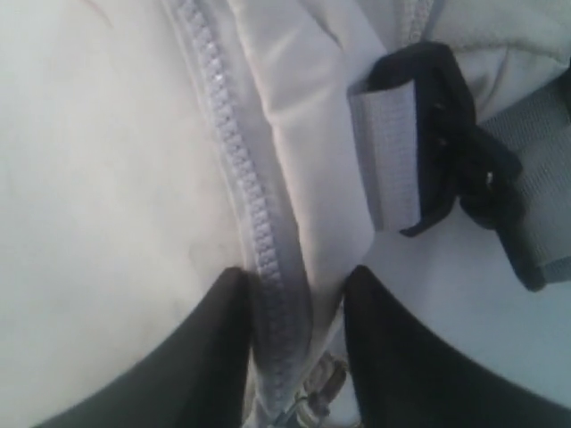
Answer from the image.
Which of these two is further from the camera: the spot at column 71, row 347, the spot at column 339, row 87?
spot at column 71, row 347
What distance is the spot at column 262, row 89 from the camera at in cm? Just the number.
10.4
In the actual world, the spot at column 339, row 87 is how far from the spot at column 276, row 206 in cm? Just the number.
3.3
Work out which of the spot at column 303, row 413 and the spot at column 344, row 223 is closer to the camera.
spot at column 344, row 223
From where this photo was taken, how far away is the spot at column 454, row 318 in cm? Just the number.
15.6
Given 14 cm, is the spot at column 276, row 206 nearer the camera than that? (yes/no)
Yes
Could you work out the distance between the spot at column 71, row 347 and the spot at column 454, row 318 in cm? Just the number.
16.2
